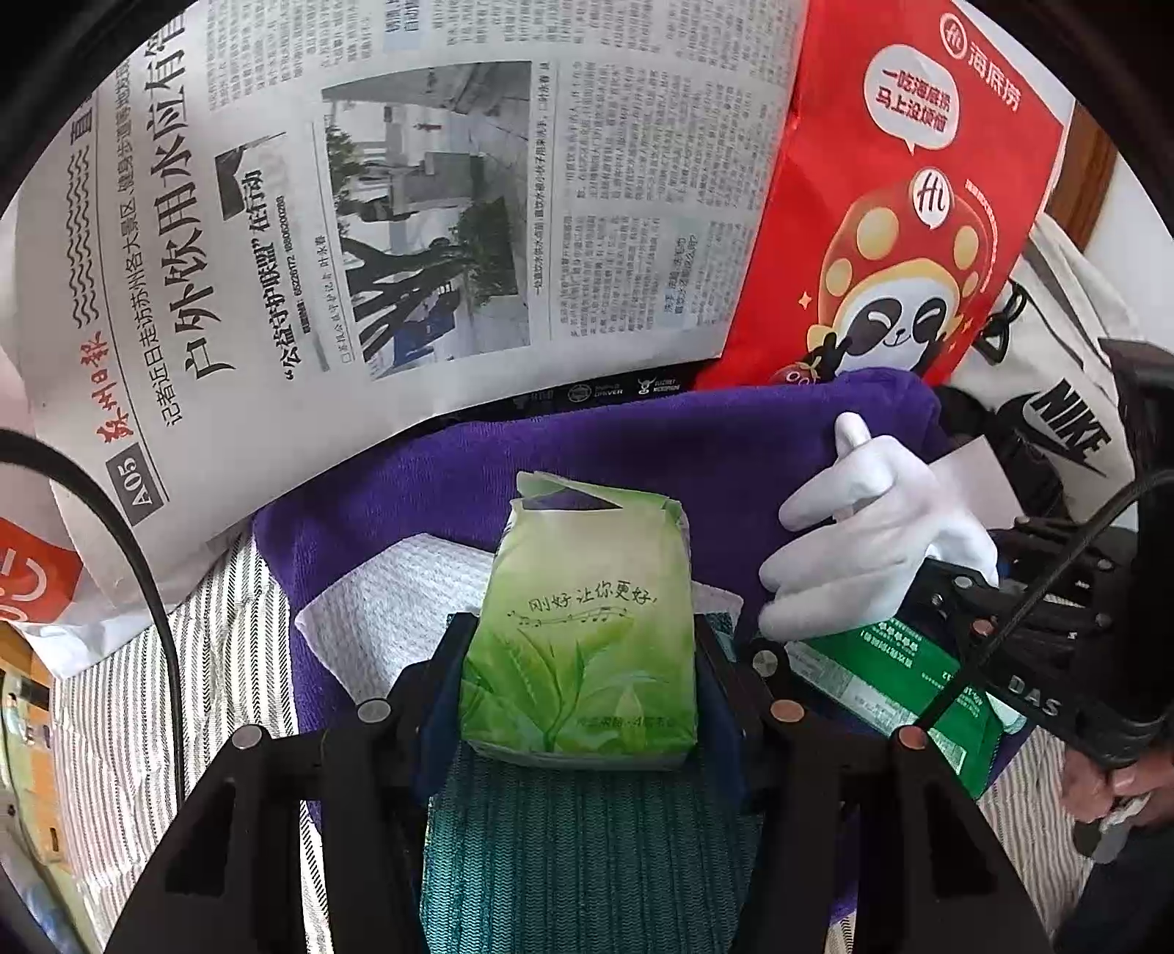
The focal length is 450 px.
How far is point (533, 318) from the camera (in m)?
0.149
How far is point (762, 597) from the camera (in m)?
0.171
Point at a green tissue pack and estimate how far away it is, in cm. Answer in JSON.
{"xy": [577, 674], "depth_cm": 9.4}
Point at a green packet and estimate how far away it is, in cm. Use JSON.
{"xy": [882, 671], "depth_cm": 14.1}
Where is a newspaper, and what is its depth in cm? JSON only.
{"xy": [312, 230], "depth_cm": 9.6}
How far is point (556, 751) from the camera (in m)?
0.086
